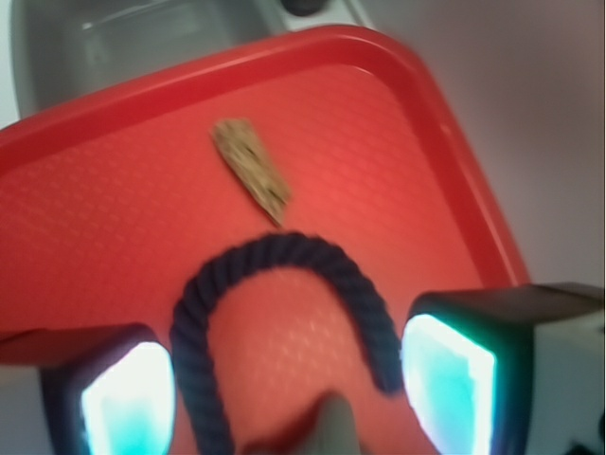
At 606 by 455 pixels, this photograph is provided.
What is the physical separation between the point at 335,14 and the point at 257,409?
0.241 m

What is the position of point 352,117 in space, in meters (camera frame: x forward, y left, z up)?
(0.183, -0.038, 0.068)

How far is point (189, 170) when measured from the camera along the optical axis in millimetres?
169

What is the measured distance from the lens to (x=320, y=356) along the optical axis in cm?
15.7

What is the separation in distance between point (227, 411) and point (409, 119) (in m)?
0.188

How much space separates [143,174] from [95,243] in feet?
0.143

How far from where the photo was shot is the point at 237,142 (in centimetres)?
16.3

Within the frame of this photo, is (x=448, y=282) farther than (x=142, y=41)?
No

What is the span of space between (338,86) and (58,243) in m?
0.180

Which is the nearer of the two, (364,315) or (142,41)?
(364,315)

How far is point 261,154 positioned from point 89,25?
7.25 inches

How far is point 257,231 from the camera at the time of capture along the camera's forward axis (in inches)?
6.51

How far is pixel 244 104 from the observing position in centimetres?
17.9

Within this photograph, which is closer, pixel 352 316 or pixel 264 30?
pixel 352 316

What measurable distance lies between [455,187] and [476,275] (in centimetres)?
5.1

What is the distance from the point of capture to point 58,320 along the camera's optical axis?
15.1cm

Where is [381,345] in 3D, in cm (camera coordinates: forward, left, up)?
(14.8, -4.5, -5.4)

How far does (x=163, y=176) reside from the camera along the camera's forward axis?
0.550 ft

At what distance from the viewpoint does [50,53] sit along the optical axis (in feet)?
0.642

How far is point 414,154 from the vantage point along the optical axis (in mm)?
181

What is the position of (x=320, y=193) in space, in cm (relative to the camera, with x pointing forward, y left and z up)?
(17.2, -1.8, 2.1)
